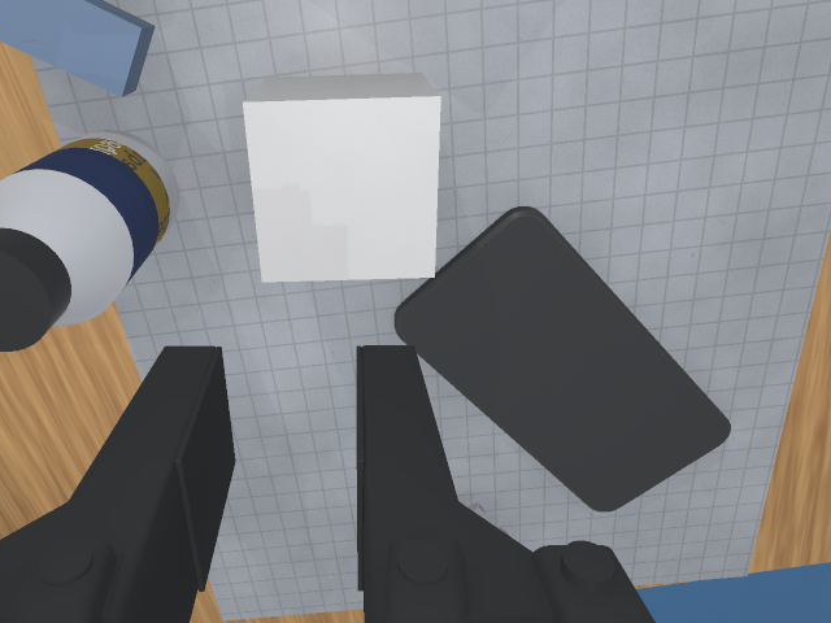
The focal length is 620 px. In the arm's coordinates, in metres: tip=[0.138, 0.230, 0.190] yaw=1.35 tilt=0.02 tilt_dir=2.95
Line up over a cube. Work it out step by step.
Cube: at (344, 175)
Where the gripper would land: (321, 212)
Gap right in the image: about 0.007 m
Gap up in the image: about 0.011 m
Image right, in the arm's axes = (cos(yaw), sin(yaw)) = (cos(1.35), sin(1.35)) = (0.219, 0.976)
Image up, in the arm's axes = (-sin(yaw), cos(yaw)) = (-0.976, 0.219)
Move = gap right * image right + gap up * image up = 0.007 * (0.219, 0.976) + 0.011 * (-0.976, 0.219) = (-0.009, 0.009) m
New position = tip + move = (0.138, 0.230) + (-0.009, 0.009) = (0.129, 0.239) m
Distance to move = sqrt((-0.009)^2 + 0.009^2) = 0.013 m
Lined up to begin with (within 0.02 m)? 0.013 < 0.02, so yes
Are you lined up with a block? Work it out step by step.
Block: at (73, 36)
Where the gripper would land: (321, 212)
Gap right in the image: about -0.082 m
Gap up in the image: about 0.047 m
Image right, in the arm's axes = (cos(yaw), sin(yaw)) = (cos(1.35), sin(1.35)) = (0.219, 0.976)
Image up, in the arm's axes = (-sin(yaw), cos(yaw)) = (-0.976, 0.219)
Move = gap right * image right + gap up * image up = -0.082 * (0.219, 0.976) + 0.047 * (-0.976, 0.219) = (-0.064, -0.070) m
New position = tip + move = (0.138, 0.230) + (-0.064, -0.070) = (0.074, 0.160) m
Distance to move = sqrt((-0.064)^2 + (-0.070)^2) = 0.095 m
Lined up (within 0.02 m)? 0.095 >= 0.02, so no
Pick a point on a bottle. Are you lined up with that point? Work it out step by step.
Bottle: at (55, 240)
Where the gripper would land: (321, 212)
Gap right in the image: about -0.071 m
Gap up in the image: about 0.001 m
Image right, in the arm's axes = (cos(yaw), sin(yaw)) = (cos(1.35), sin(1.35)) = (0.219, 0.976)
Image up, in the arm's axes = (-sin(yaw), cos(yaw)) = (-0.976, 0.219)
Move = gap right * image right + gap up * image up = -0.071 * (0.219, 0.976) + 0.001 * (-0.976, 0.219) = (-0.017, -0.069) m
New position = tip + move = (0.138, 0.230) + (-0.017, -0.069) = (0.121, 0.161) m
Distance to move = sqrt((-0.017)^2 + (-0.069)^2) = 0.071 m
Lined up (within 0.02 m)? 0.071 >= 0.02, so no
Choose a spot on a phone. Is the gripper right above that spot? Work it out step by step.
Phone: at (560, 362)
Where the gripper would land: (321, 212)
Gap right in the image: about 0.100 m
Gap up in the image: about -0.085 m
Image right, in the arm's axes = (cos(yaw), sin(yaw)) = (cos(1.35), sin(1.35)) = (0.219, 0.976)
Image up, in the arm's axes = (-sin(yaw), cos(yaw)) = (-0.976, 0.219)
Move = gap right * image right + gap up * image up = 0.100 * (0.219, 0.976) + (-0.085) * (-0.976, 0.219) = (0.105, 0.079) m
New position = tip + move = (0.138, 0.230) + (0.105, 0.079) = (0.243, 0.309) m
Distance to move = sqrt(0.105^2 + 0.079^2) = 0.131 m
Lined up (within 0.02 m)? 0.131 >= 0.02, so no
